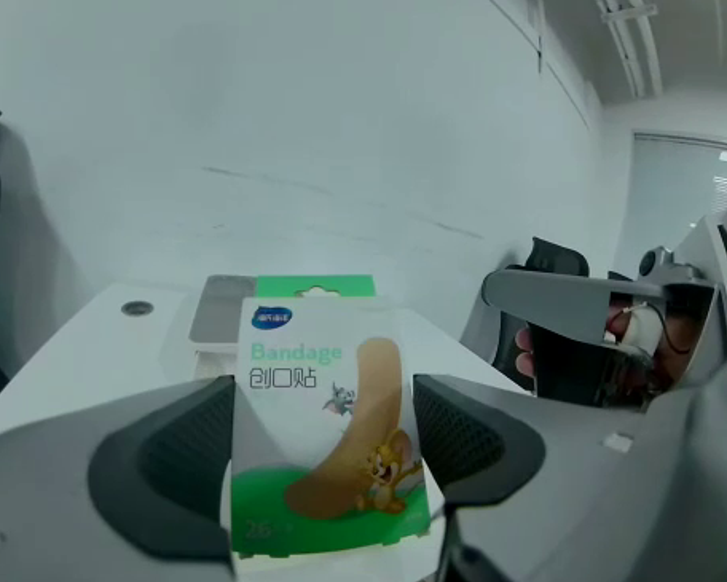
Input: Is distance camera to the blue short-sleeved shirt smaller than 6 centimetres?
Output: I can't answer that: there isn't a blue short-sleeved shirt in the photo.
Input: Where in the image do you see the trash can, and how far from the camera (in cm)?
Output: I don't see the trash can anywhere in the frame.
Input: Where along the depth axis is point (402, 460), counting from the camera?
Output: Roughly 8.3 centimetres
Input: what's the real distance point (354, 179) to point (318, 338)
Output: Roughly 60.5 centimetres
